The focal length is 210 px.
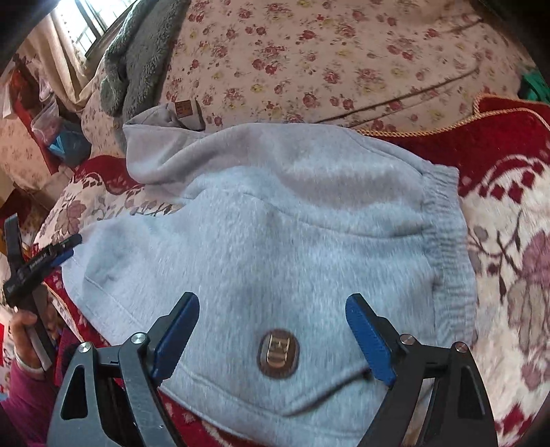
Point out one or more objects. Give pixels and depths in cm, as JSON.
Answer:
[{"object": "pants", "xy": [275, 234], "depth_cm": 18.2}, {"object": "brown round badge", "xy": [278, 351], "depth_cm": 12.3}, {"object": "ribbed waistband", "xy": [447, 234], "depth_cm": 13.7}]

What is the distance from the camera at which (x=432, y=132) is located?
255 mm

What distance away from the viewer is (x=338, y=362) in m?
0.108

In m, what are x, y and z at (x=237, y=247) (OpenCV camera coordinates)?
(-0.030, 0.009, 0.180)

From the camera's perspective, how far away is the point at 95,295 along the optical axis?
0.259 meters

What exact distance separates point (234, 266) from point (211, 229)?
0.175ft

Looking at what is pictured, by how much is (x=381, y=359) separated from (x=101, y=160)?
884 mm

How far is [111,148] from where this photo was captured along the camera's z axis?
0.538 m

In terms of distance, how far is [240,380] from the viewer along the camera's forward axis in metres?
0.120

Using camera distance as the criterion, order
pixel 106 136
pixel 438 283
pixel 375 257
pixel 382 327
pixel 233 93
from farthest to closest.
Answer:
pixel 106 136 → pixel 233 93 → pixel 375 257 → pixel 438 283 → pixel 382 327

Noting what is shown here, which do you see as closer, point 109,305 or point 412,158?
point 412,158

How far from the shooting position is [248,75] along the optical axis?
12.64 inches

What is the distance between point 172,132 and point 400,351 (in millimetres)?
435

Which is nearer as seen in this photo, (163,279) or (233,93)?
(163,279)

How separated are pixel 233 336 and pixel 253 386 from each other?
39 millimetres

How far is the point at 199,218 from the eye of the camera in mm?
212

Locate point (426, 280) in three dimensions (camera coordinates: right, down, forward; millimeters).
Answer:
(117, 33, 126)

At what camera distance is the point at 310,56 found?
0.273 metres
